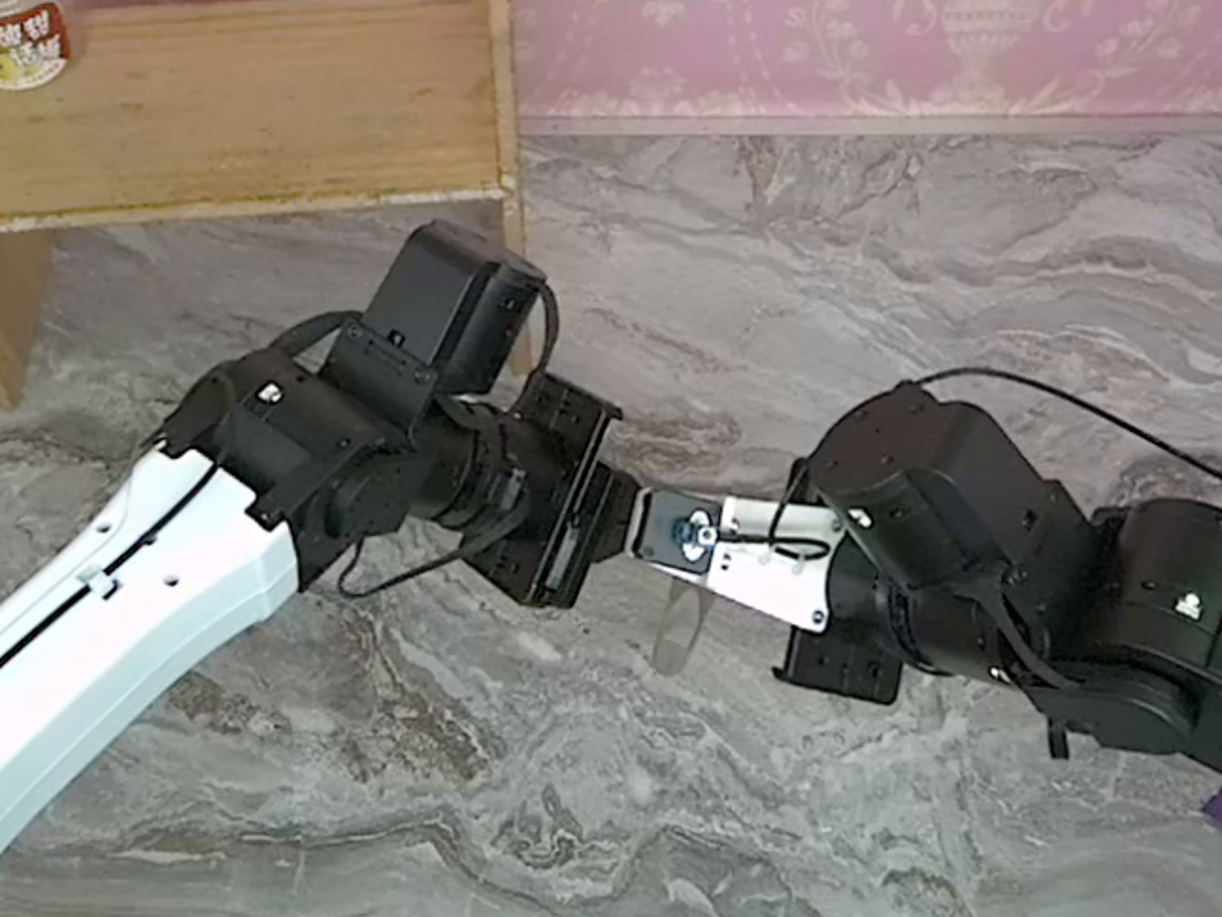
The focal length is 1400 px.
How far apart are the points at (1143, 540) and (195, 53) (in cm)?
73.6
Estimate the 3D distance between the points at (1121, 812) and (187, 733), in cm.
58.2
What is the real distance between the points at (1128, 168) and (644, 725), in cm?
65.4
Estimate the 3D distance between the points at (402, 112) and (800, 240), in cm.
37.4
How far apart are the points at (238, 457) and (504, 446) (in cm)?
14.6
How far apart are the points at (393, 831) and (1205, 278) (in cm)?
75.5
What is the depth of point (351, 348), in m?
0.586
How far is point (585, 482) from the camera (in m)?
0.648
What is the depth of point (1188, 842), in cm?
84.6
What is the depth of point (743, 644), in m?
0.926
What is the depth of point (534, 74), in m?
1.231
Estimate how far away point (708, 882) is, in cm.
83.1
